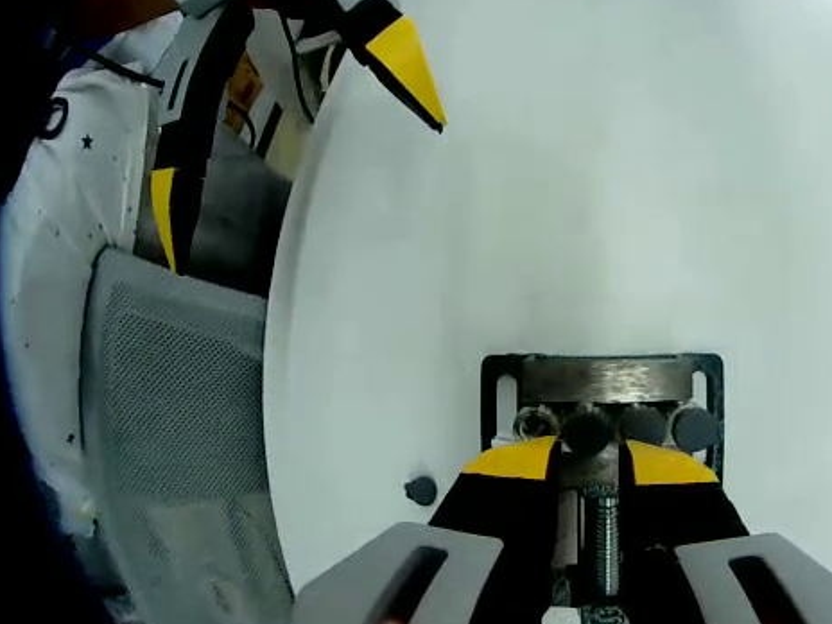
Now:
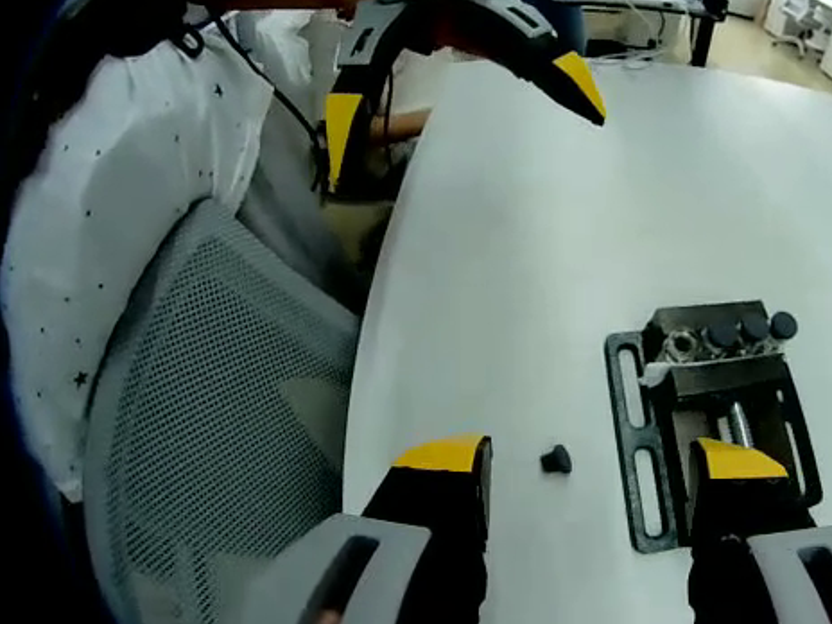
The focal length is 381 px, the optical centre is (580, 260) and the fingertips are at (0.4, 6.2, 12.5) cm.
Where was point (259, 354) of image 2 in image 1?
[188, 360]
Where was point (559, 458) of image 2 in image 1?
[417, 490]
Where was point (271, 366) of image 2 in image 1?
[198, 371]
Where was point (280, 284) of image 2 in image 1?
[186, 298]
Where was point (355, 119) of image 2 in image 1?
[173, 194]
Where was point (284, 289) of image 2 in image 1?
[191, 300]
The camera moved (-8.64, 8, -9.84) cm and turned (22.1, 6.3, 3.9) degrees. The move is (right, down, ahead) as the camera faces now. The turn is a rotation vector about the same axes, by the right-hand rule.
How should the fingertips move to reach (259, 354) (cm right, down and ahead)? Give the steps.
Match in image 1: (188, 360)
Lens distortion: too large to triangulate
Depth by eye ~ 17.7 cm
Right of the camera ~ -21.0 cm
Down from the camera ~ 6.1 cm
From the fingertips = (right, down, depth) - fingertips = (-21.0, 6.1, 17.7) - (0.4, 6.2, 12.5) = (-21.4, -0.1, 5.2) cm
Between the fingers? no
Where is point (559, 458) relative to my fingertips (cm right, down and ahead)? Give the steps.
Match in image 1: (417, 490)
Lens distortion: too large to triangulate
Depth by eye ~ 20.1 cm
Right of the camera ~ -1.2 cm
Down from the camera ~ 11.6 cm
From the fingertips = (right, down, depth) - fingertips = (-1.2, 11.6, 20.1) - (0.4, 6.2, 12.5) = (-1.6, 5.4, 7.6) cm
Between the fingers? no
